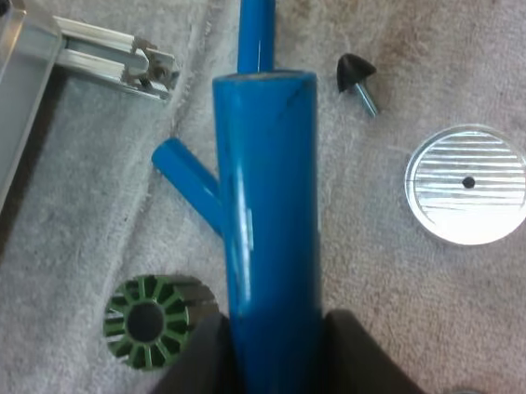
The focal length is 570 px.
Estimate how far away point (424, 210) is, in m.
0.235
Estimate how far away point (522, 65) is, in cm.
26.0
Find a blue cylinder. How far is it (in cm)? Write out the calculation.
Position in the image: (257, 4)
Edges: (239, 32), (274, 33)
Size in pixels = √((274 - 239)² + (33 - 32)²) = 35 px
True size ≈ 1.7 cm
Distance = focal length · true size / size in pixels = 570 · 1.7 / 35 = 27.7 cm
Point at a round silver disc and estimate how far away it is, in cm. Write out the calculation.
Position in the image: (470, 187)
Edges: (425, 142), (512, 229)
Size in pixels = √((512 - 425)² + (229 - 142)²) = 123 px
True size ≈ 4.8 cm
Distance = focal length · true size / size in pixels = 570 · 4.8 / 123 = 22.2 cm
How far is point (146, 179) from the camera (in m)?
0.299
